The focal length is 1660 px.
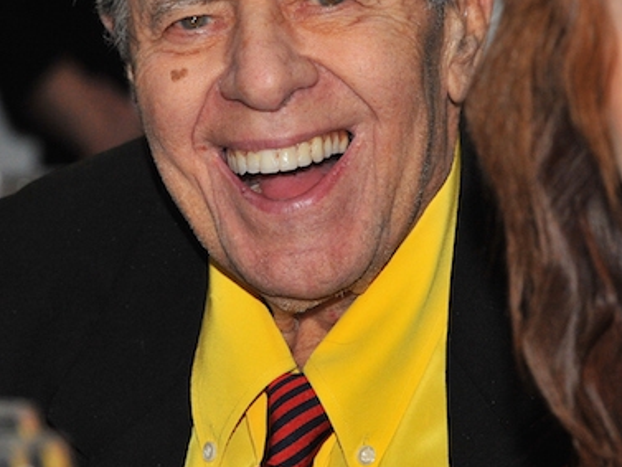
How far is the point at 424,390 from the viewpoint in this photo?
5.58ft

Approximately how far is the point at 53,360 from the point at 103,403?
0.09 m

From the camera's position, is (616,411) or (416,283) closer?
(616,411)

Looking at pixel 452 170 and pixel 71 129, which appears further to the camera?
pixel 71 129

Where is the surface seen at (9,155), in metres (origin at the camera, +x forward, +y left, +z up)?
(4.71, 0.86, 0.22)

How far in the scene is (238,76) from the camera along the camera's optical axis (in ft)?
5.50

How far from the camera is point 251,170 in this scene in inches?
67.7

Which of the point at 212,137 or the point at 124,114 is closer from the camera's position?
the point at 212,137

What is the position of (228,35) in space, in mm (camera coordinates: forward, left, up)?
(1701, 85, 204)

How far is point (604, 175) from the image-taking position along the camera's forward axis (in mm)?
1254

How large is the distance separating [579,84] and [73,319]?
81 cm

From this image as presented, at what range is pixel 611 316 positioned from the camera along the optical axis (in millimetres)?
1377

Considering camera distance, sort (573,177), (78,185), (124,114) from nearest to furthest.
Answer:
(573,177), (78,185), (124,114)

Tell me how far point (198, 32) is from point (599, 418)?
62cm

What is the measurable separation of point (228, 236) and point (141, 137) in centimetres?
33

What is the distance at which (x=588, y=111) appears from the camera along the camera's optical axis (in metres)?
1.21

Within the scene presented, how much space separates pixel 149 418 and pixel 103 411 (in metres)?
0.05

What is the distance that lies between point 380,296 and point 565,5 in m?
0.60

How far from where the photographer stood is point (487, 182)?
143cm

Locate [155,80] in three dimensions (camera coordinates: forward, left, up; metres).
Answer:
(1.75, 0.16, 0.16)

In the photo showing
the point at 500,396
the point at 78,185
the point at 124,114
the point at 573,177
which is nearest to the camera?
the point at 573,177

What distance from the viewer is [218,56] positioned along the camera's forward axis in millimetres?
1708

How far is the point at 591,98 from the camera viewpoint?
120cm
